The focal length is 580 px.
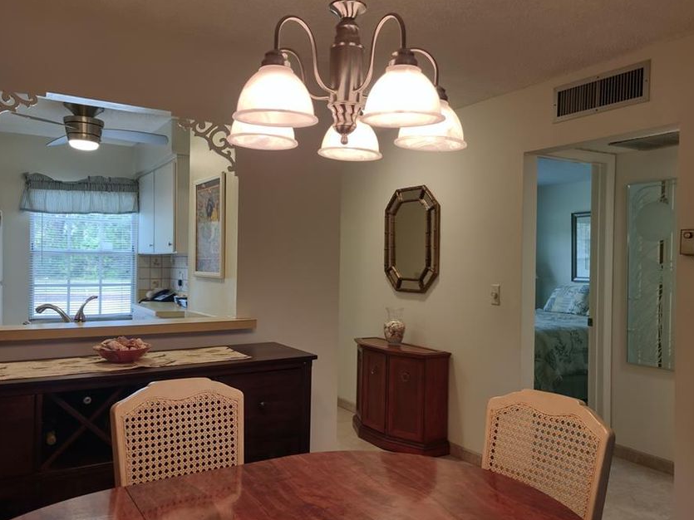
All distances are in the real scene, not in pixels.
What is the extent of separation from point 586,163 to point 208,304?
2.71 meters

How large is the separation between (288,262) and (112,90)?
3.96 feet

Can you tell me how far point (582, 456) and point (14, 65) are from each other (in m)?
2.63

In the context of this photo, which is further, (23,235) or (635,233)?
(23,235)

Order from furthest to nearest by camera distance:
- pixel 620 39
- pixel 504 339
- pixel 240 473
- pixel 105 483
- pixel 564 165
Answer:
1. pixel 564 165
2. pixel 504 339
3. pixel 620 39
4. pixel 105 483
5. pixel 240 473

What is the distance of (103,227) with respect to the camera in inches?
235

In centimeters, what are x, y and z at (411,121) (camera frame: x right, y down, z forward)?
(16, -33, 139)

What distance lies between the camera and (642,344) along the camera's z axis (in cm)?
383

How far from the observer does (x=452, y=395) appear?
401 cm

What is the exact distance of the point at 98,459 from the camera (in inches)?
87.6

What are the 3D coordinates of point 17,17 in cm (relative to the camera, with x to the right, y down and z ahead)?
(-140, -103, 245)

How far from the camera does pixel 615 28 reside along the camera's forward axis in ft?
8.63

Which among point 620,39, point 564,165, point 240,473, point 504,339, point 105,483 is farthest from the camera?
point 564,165

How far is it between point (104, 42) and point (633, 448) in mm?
3955

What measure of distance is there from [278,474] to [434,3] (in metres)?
1.91

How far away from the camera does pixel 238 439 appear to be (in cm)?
189

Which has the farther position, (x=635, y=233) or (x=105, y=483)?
(x=635, y=233)

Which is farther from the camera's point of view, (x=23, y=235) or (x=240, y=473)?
(x=23, y=235)

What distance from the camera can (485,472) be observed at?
5.41ft

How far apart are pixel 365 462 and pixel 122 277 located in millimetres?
5009

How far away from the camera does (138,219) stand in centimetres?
605

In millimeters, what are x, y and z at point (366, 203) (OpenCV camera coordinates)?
(160, -470, 4855)

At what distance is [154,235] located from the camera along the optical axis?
18.1 feet
